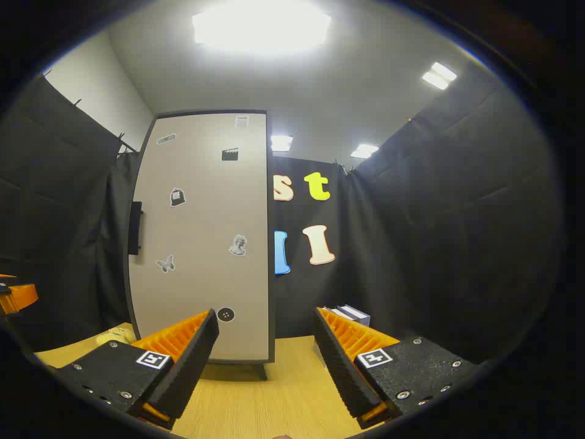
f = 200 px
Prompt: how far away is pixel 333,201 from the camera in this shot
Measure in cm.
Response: About 140.3 cm.

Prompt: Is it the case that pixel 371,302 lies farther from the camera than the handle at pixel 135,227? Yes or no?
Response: yes

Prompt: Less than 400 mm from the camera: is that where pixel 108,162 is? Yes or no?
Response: no

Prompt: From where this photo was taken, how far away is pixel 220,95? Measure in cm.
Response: It's about 189.4 cm away.

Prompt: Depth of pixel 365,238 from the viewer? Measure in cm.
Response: Somewhere near 101.3 cm.

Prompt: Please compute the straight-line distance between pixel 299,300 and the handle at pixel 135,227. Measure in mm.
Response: It's about 1064 mm.

